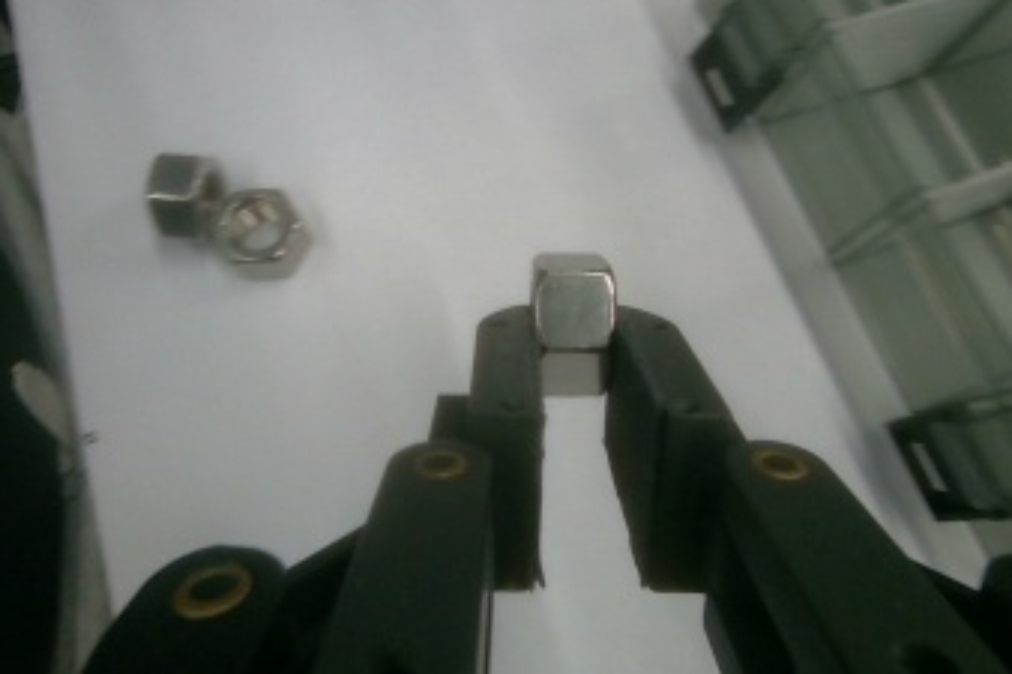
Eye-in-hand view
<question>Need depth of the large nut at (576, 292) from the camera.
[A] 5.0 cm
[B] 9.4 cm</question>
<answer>B</answer>
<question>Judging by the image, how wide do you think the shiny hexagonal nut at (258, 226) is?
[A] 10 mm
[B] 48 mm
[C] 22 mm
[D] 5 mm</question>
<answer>C</answer>
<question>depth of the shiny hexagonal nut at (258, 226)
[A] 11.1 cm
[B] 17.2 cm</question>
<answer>B</answer>
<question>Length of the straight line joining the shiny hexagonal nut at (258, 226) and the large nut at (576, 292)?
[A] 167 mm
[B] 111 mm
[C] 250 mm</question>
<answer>B</answer>
